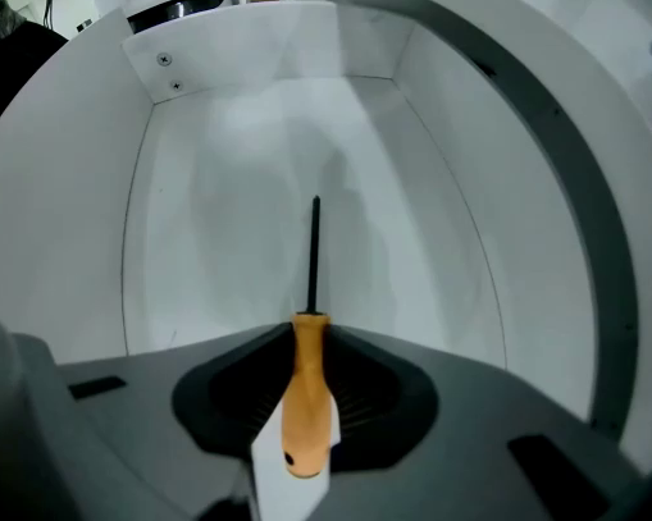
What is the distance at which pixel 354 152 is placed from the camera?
0.152 metres

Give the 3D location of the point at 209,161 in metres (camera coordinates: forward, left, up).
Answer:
(0.130, 0.097, 0.080)

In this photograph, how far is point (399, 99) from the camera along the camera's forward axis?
165mm

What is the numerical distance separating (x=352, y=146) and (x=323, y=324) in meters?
0.146

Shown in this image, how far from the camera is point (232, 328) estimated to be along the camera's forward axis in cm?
12.0

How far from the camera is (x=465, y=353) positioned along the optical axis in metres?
0.136

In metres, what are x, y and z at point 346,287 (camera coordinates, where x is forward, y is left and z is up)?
(0.135, -0.014, -0.019)

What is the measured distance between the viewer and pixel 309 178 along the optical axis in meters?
0.143

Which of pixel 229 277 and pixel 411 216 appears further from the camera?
pixel 411 216

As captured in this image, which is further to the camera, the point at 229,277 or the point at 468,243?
the point at 468,243

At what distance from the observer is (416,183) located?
155 mm

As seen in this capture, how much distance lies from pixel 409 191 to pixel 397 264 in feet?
0.214

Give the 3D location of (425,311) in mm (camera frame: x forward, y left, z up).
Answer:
(139, -75, -40)

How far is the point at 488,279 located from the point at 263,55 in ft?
0.978

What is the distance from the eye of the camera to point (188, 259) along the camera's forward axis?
4.76 inches

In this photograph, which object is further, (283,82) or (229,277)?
(283,82)

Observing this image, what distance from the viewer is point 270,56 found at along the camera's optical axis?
0.122 metres

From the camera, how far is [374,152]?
15.5 centimetres

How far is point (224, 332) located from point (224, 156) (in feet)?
0.448
